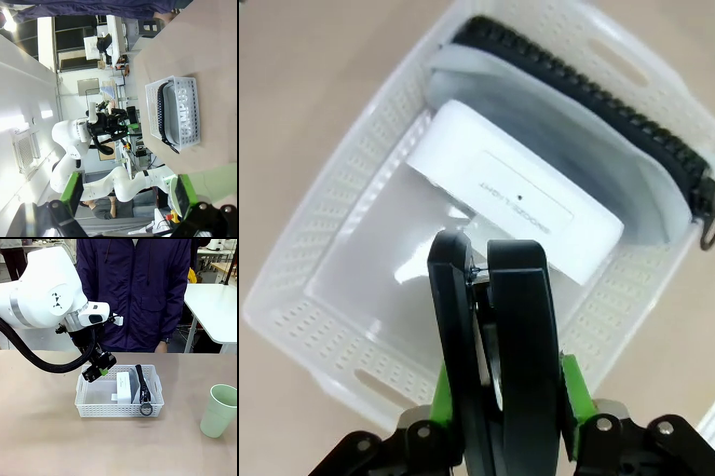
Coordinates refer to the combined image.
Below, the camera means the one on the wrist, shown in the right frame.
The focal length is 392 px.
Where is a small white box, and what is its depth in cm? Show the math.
Position in the image: (516, 205)
Opposite edges: (428, 129), (604, 258)
Span in pixels = √((604 - 428)² + (258 - 129)²) = 218 px
Actual span ≈ 13.0 cm
Depth = focal length × actual span / span in pixels = 392 × 13.0 / 218 = 23.4 cm
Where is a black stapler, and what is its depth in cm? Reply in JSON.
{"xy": [494, 355], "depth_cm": 12.7}
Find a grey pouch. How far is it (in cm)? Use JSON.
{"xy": [628, 177], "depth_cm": 21.7}
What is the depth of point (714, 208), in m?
0.207
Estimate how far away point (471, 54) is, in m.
0.193
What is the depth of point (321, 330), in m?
0.253
